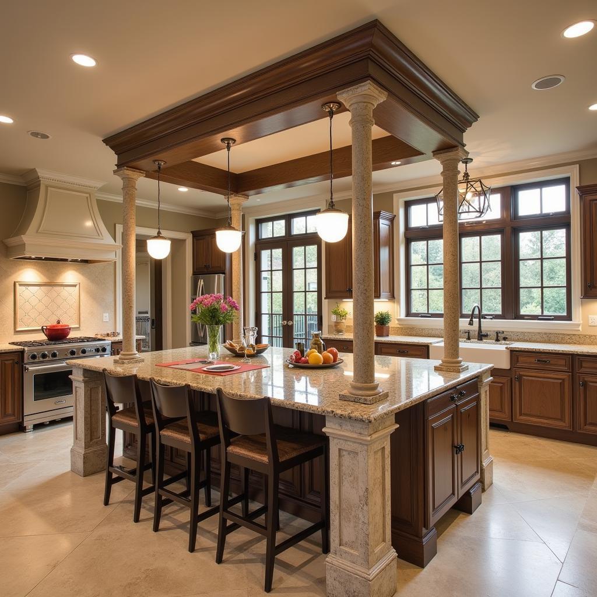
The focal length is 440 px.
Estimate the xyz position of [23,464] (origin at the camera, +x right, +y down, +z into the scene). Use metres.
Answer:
(-2.39, 1.45, 3.84)

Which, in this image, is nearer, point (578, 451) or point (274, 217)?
point (578, 451)

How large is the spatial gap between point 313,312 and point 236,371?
345cm

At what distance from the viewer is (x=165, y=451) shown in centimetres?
357

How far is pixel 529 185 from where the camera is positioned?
5.01m

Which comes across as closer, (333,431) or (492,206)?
(333,431)

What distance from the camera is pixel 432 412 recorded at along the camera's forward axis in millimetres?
2467

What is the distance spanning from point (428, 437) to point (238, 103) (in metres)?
2.38

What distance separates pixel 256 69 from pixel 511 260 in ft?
12.3

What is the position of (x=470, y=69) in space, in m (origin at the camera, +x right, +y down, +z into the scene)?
(1.08, -1.43, 2.77)

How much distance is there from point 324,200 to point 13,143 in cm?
370

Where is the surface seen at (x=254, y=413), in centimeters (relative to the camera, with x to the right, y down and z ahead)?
(-22, 58, 223)

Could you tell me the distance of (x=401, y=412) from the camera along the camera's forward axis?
2436 mm

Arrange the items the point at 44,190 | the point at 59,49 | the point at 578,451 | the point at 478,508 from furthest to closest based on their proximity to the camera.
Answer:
the point at 44,190
the point at 578,451
the point at 478,508
the point at 59,49

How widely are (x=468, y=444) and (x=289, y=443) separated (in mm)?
1322

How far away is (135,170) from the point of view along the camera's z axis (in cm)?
386

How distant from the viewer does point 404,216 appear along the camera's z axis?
5859mm

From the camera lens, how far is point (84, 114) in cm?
336

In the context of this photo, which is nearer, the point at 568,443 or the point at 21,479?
the point at 21,479

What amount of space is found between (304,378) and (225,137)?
178cm

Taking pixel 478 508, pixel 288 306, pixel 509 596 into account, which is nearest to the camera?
pixel 509 596

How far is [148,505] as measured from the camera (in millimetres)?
3074

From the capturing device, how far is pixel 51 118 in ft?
11.3
